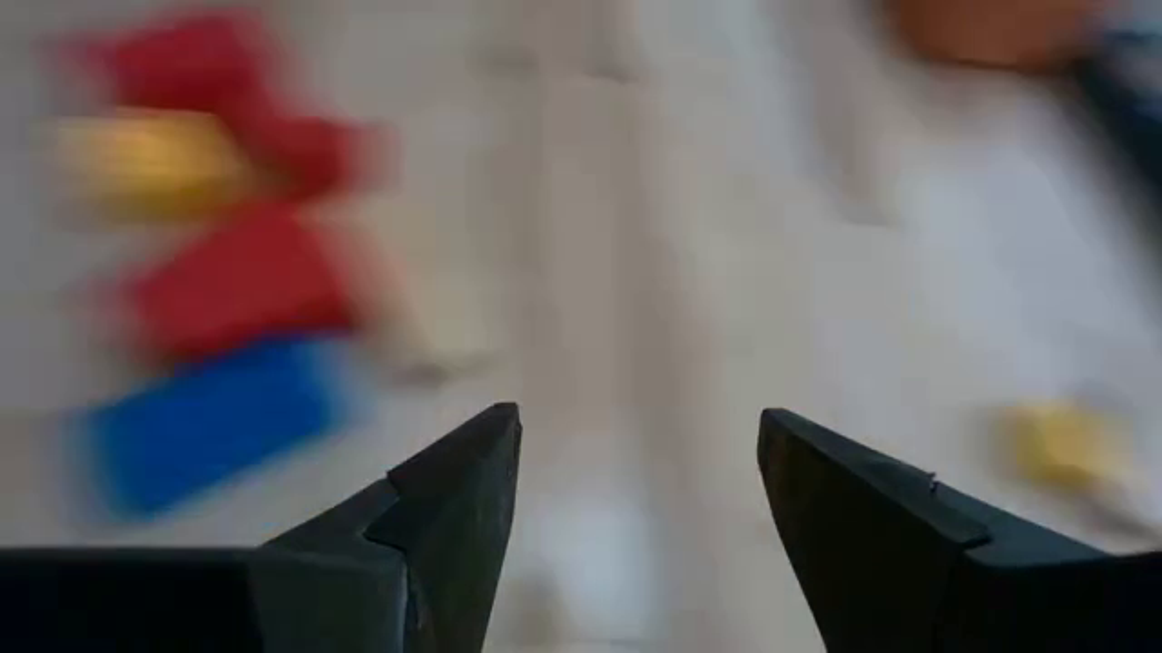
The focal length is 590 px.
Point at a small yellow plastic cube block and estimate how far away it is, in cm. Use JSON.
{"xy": [155, 162], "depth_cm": 20.4}
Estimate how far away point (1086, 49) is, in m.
0.43
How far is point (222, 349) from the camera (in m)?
0.18
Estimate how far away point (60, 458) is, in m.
0.17
